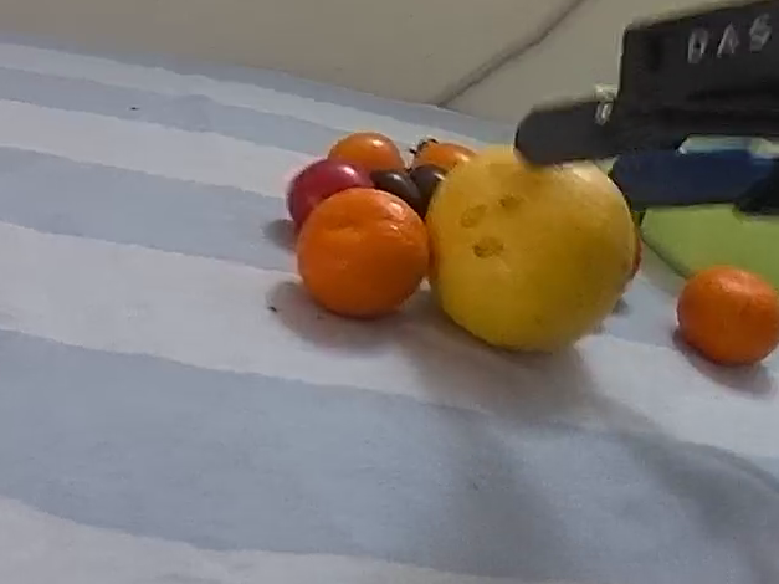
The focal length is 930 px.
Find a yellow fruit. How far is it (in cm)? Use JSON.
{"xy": [534, 251], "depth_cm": 27.1}
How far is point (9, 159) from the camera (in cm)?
30.2
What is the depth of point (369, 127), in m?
0.479
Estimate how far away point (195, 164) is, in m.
0.346
